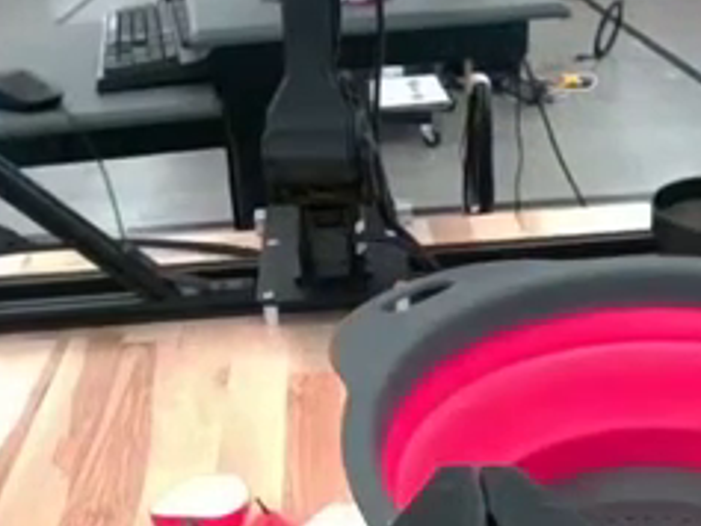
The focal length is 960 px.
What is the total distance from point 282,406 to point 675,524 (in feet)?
1.325

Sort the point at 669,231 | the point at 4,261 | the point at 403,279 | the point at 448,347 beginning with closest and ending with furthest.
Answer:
the point at 448,347 → the point at 669,231 → the point at 403,279 → the point at 4,261

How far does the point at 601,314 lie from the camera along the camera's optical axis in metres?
0.313

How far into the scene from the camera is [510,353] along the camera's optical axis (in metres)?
0.313

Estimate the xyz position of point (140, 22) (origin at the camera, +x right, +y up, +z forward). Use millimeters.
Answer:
(-298, 340, 1421)

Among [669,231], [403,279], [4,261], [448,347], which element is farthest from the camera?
[4,261]

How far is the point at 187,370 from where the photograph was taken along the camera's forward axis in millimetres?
719

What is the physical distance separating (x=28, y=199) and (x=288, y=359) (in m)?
0.232

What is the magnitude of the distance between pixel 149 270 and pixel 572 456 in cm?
53.4

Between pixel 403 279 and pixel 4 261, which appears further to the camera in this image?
pixel 4 261

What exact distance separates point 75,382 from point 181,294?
0.117 m

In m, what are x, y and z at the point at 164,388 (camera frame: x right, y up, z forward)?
(-0.134, -0.092, 0.699)

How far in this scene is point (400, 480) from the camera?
0.271 meters

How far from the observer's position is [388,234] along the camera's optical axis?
81.3cm

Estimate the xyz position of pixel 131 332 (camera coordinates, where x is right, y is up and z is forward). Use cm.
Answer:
(-17.6, -5.8, 78.4)

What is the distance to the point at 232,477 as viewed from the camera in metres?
0.547

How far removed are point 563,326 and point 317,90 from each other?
44.8 centimetres

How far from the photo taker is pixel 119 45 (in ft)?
4.316

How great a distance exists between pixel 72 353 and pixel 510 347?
1.717ft

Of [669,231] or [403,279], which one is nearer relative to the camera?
[669,231]

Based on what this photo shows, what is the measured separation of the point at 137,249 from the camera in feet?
2.625

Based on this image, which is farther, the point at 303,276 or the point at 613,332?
the point at 303,276

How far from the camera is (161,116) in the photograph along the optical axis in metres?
1.163
